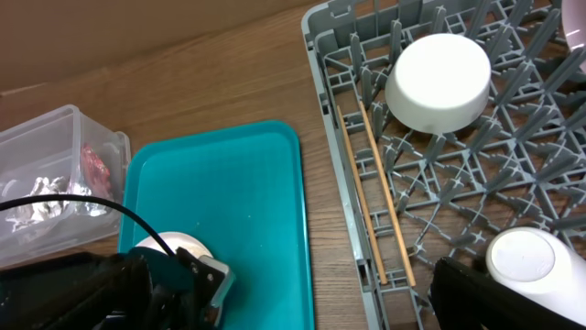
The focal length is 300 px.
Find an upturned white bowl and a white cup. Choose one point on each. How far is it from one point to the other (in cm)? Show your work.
Upturned white bowl: at (438, 82), depth ≈ 32.6 cm
White cup: at (526, 261), depth ≈ 23.6 cm
Difference across the image ≈ 17.1 cm
Depth difference = 32.6 − 23.6 = 9.0 cm
Total distance = √(difference across the image² + depth difference²) = √(17.1² + 9.0²) = 19.3 cm
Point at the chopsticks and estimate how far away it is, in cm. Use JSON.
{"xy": [386, 193], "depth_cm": 36.5}
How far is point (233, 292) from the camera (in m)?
0.404
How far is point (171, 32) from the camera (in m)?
0.579
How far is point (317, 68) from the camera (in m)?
0.366
